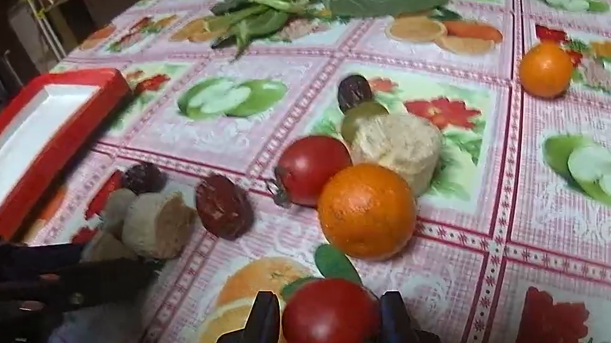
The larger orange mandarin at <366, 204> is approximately 1.4 inches in width.
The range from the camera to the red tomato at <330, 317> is 4.0 inches.
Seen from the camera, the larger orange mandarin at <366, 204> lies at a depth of 4.8 inches.
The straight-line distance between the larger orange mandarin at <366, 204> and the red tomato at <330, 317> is 1.6 inches.
